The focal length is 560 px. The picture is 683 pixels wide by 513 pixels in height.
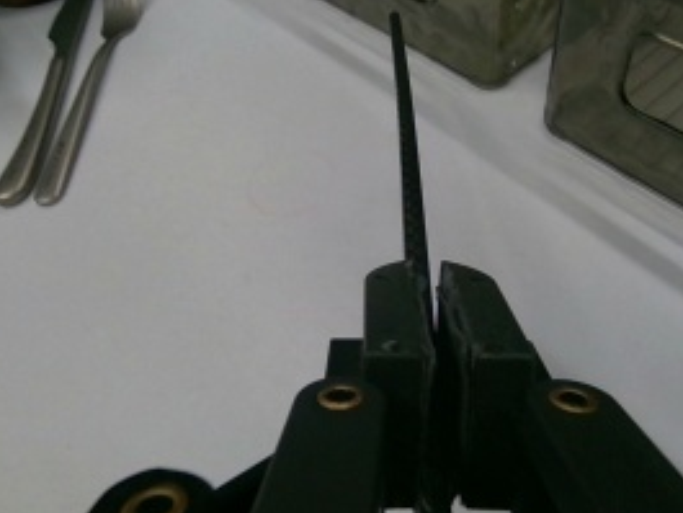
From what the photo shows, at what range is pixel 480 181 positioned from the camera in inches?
9.04

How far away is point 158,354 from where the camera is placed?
21.2 cm

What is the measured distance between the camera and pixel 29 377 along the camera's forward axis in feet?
0.71

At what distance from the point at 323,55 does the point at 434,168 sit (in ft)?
0.34

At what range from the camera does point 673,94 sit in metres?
0.24

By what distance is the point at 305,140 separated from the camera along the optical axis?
0.26m

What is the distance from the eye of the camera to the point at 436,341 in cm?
8.9

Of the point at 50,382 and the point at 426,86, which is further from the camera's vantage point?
the point at 426,86

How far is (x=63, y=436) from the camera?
0.20 m

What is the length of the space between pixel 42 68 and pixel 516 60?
0.27 meters

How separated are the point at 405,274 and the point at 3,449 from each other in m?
0.18

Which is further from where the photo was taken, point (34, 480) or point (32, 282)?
point (32, 282)

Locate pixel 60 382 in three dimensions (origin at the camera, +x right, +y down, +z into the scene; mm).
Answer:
(-104, 47, 213)

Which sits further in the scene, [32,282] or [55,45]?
[55,45]

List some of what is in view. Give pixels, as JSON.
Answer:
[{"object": "chopstick", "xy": [408, 148]}]

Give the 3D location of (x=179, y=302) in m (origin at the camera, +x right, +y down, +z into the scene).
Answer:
(-0.064, 0.018, 0.224)

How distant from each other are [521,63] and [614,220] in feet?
0.31

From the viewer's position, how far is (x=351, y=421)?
0.06 meters
